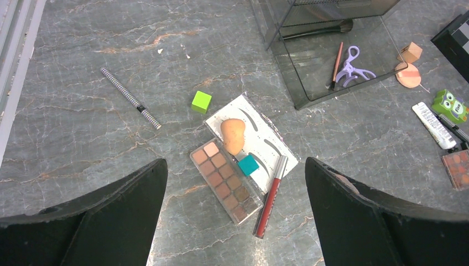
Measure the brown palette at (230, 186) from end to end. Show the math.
True span ≈ 13.0 cm
Edge pixels: (202, 145), (250, 215)
Span in pixels = √((250 - 202)² + (215 - 145)²) = 85 px
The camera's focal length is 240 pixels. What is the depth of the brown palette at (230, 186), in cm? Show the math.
Depth = focal length · true span / span in pixels = 240 · 13.0 / 85 = 36.7 cm
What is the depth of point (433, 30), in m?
0.578
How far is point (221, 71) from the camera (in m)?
0.420
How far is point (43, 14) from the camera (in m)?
0.378
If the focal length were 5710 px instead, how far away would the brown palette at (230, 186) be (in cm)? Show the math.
Depth = focal length · true span / span in pixels = 5710 · 13.0 / 85 = 873.3 cm
